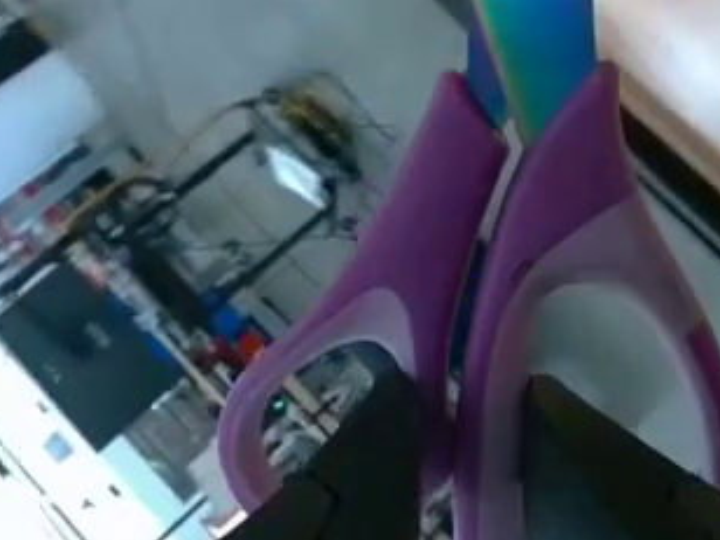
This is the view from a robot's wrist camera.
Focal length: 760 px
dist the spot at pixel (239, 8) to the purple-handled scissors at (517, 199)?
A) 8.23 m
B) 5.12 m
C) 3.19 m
C
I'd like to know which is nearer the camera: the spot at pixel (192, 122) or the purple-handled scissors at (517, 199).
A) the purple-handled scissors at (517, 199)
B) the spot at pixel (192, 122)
A
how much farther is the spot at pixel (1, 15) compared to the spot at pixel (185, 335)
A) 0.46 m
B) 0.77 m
B
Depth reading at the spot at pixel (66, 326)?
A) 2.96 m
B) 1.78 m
A
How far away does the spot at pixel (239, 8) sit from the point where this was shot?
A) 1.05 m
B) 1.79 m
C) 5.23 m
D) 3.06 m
D
